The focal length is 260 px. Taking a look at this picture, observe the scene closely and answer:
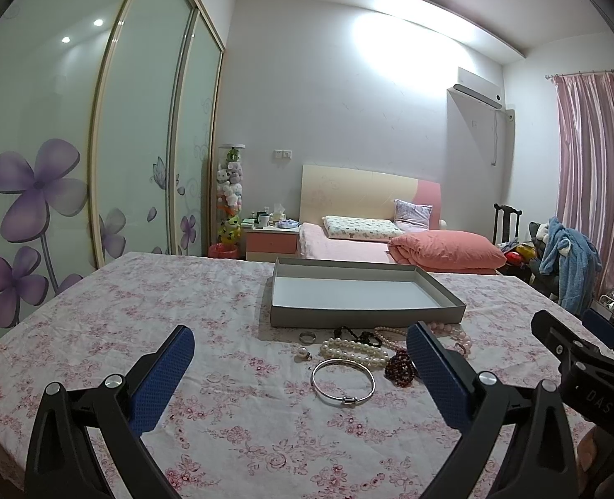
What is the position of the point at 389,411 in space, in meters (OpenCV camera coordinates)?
(0.085, 0.164, 0.213)

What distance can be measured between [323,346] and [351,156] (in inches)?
92.74

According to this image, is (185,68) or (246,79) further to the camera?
(246,79)

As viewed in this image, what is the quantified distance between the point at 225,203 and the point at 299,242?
2.493 ft

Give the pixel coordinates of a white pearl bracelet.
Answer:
[353,350]

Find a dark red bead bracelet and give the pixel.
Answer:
[401,366]

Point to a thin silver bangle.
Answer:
(343, 382)

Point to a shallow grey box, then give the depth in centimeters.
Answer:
(368, 317), 35.4 centimeters

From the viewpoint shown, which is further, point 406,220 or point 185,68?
point 406,220

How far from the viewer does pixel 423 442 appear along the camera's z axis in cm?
16.9

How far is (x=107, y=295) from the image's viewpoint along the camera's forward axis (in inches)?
13.87

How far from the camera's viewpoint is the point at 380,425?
0.641 feet

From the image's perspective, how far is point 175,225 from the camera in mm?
1570

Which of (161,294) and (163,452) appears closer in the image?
(163,452)

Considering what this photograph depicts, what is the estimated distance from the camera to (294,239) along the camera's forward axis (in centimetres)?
217.6

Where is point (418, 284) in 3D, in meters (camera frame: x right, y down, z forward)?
(0.252, 0.078, 0.537)

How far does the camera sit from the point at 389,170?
2.440 meters

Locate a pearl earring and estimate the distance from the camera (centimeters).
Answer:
(302, 353), 29.3 centimeters

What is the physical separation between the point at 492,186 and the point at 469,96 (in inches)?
46.10

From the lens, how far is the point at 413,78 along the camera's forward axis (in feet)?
7.123

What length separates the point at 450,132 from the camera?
236.4 centimetres

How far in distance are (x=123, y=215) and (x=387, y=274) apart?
118.5cm
